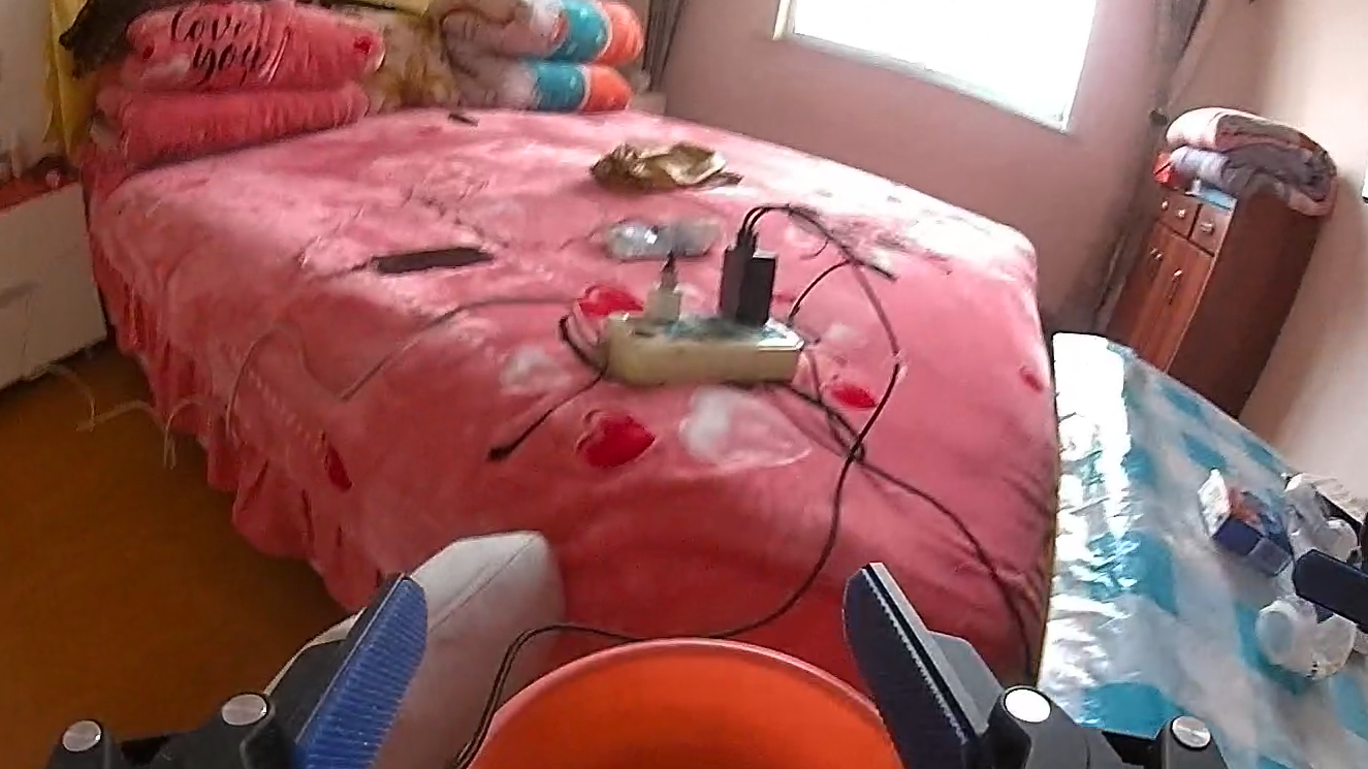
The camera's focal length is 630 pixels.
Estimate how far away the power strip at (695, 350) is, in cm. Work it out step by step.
True size ~ 17.2 cm
Endpoints: (606, 349), (801, 353)
Size in the image = sqrt((801 - 606)**2 + (353 - 349)**2) = 195 px
Distance = focal length * true size / size in the image = 630 * 17.2 / 195 = 55.6 cm
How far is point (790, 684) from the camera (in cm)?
26.3
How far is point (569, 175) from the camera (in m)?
1.084
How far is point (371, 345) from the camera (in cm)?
53.5
